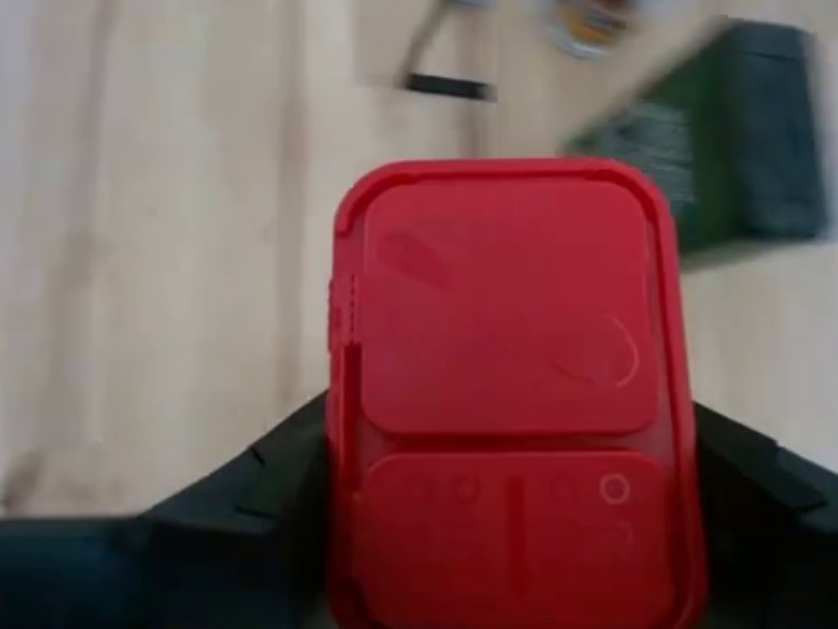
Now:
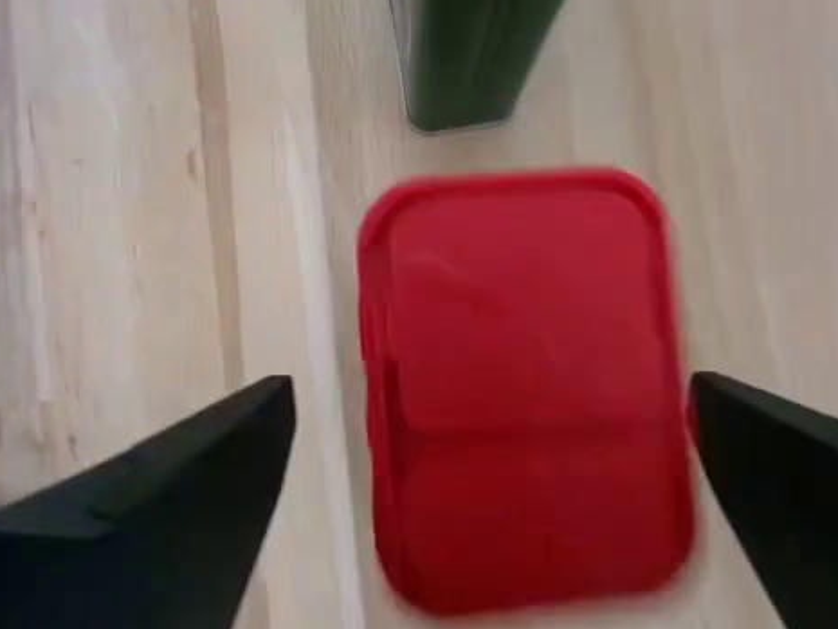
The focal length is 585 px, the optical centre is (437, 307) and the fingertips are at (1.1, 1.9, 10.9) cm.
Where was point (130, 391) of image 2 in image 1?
[181, 435]
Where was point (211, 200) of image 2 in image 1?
[282, 262]
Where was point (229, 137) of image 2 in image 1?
[304, 209]
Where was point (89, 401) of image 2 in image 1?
[137, 445]
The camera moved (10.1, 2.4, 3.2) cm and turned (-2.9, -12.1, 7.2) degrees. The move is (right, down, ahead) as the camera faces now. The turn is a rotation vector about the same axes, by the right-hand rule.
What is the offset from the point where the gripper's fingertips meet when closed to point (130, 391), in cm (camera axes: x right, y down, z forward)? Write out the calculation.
Same point in image 1: (181, 435)
Lens distortion: small
With the camera's turn undone = (181, 435) rotated by (2.9, 12.1, -7.2) degrees = (334, 419)
Parallax in x = 334 - 130 = 204 px
Pixels from centre = 334 - 437 = -103 px
Depth = (focal length · move right - pixels from centre · move ahead) / parallax = (585 · 10.1 - (-103) · 3.2) / 204 = (5908.5 - (-329.6)) / 204 = 6238.1 / 204 = 30.6 cm
Right of the camera ≈ -16.2 cm
Down from the camera ≈ 4.5 cm
From the fingertips = (right, down, depth) - fingertips = (-16.2, 4.5, 30.6) - (1.1, 1.9, 10.9) = (-17.3, 2.6, 19.7) cm
Between the fingers? no
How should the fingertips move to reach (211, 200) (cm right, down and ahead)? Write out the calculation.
Same point in image 1: (282, 262)
Lens distortion: small
With the camera's turn undone = (282, 262) rotated by (2.9, 12.1, -7.2) degrees = (402, 246)
Parallax in x = 402 - 211 = 191 px
Pixels from centre = 402 - 437 = -35 px
Depth = (focal length · move right - pixels from centre · move ahead) / parallax = (585 · 10.1 - (-35) · 3.2) / 191 = (5908.5 - (-112)) / 191 = 6020.5 / 191 = 31.5 cm
Right of the camera = (x - centre x) · depth / focal length = (211 - 437) · 31.5 / 585 = -12.2 cm
Down from the camera = (y - centre y) · depth / focal length = (200 - 307) · 31.5 / 585 = -5.8 cm
From the fingertips = (right, down, depth) - fingertips = (-12.2, -5.8, 31.5) - (1.1, 1.9, 10.9) = (-13.3, -7.7, 20.6) cm
Between the fingers? no
